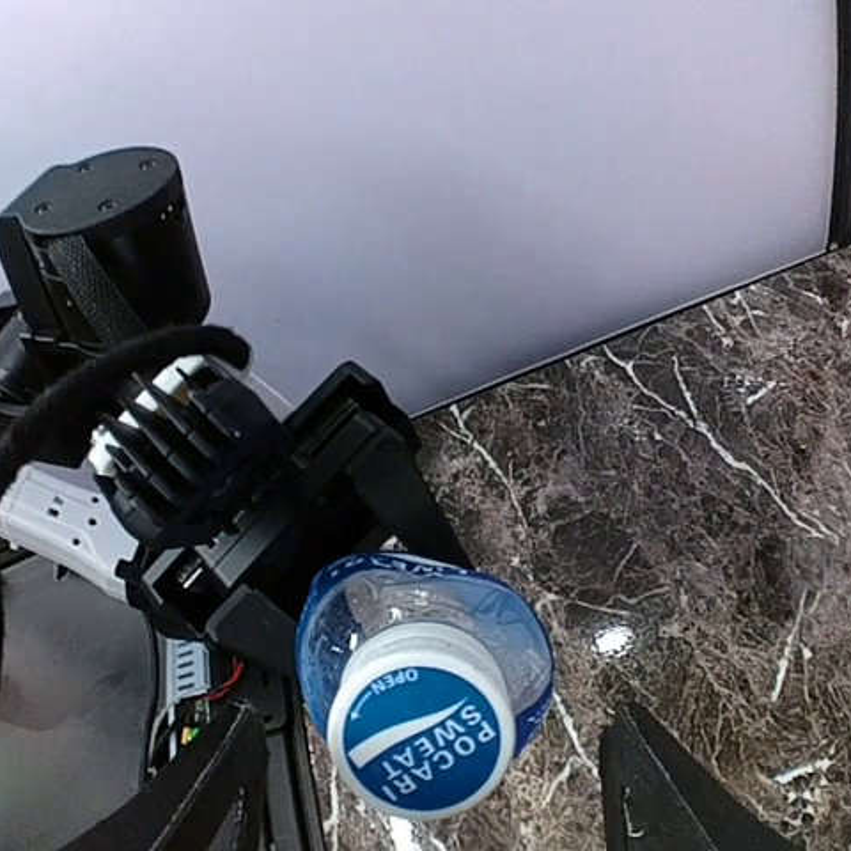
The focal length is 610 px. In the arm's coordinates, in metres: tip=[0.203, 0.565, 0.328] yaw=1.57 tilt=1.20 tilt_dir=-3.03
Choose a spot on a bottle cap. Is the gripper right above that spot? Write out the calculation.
Bottle cap: at (421, 718)
Going straight down, the gripper lands at: (436, 735)
Offset right in the image ~ 0.002 m
Offset up in the image ~ 0.000 m
Image right, in the arm's axes = (cos(yaw), sin(yaw)) = (cos(1.57), sin(1.57)) = (0.001, 1.000)
Image up, in the arm's axes = (-sin(yaw), cos(yaw)) = (-1.000, 0.001)
Move = offset right * image right + offset up * image up = 0.002 * (0.001, 1.000) + 0.000 * (-1.000, 0.001) = (0.000, 0.002) m
New position = tip + move = (0.203, 0.565) + (0.000, 0.002) = (0.203, 0.567) m
Length of the move = sqrt(0.000**2 + 0.002**2) = 0.002 m
Lined up (within 0.02 m)? 0.002 < 0.02, so yes
